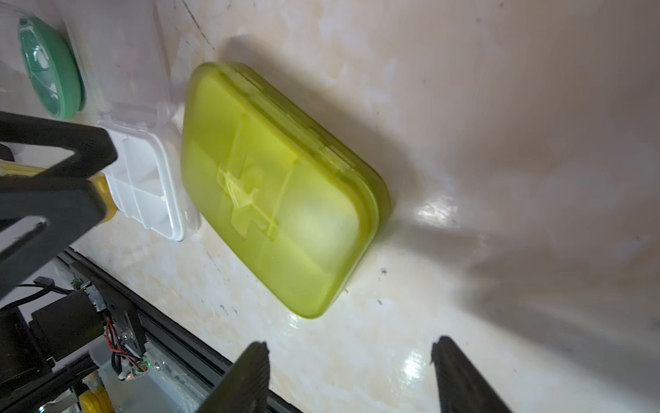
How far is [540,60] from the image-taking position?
2.82 inches

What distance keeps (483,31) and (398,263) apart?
0.080m

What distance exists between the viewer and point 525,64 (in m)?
0.074

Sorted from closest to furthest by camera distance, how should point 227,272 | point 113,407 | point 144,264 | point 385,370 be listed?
point 385,370
point 227,272
point 144,264
point 113,407

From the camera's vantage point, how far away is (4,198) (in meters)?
0.104

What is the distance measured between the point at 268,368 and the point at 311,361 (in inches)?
3.53

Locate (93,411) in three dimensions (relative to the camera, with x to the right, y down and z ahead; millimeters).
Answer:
(-570, 462, 800)

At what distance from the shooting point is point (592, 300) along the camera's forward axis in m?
0.082

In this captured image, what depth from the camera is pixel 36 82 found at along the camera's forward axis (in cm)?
27.3

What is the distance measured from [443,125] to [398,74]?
0.022m

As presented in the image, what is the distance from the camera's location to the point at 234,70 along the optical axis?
0.403ft

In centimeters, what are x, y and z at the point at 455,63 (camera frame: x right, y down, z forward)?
(3.7, -3.9, 8.4)

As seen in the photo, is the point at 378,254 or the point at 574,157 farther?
the point at 378,254

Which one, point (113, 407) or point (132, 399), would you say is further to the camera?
point (113, 407)

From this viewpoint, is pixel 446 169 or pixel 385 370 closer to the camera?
pixel 446 169

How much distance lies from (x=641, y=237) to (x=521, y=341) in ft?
0.154

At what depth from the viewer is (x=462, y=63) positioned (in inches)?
3.26

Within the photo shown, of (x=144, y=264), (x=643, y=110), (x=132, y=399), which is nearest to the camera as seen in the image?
(x=643, y=110)

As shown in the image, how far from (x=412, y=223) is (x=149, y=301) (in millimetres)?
329

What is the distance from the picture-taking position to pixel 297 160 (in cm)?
10.6

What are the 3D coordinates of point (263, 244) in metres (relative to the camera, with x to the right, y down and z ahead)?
(-0.028, 0.015, 0.134)

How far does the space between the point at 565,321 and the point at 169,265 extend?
0.275 meters

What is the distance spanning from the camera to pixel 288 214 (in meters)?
0.118
